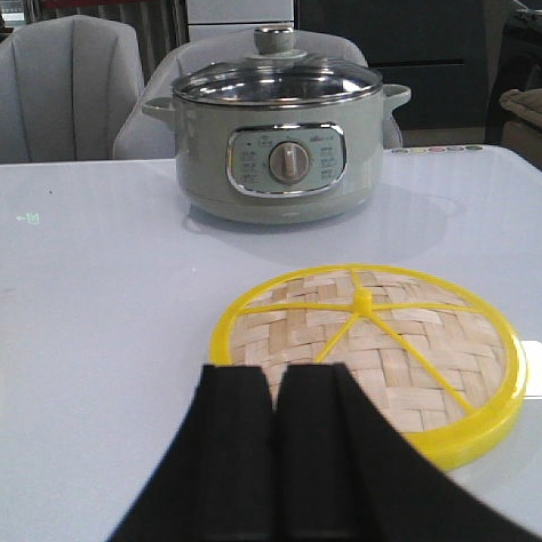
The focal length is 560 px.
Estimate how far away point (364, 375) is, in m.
0.347
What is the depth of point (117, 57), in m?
1.398
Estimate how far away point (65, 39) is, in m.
1.471
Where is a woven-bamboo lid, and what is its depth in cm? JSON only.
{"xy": [433, 353], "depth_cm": 36.4}
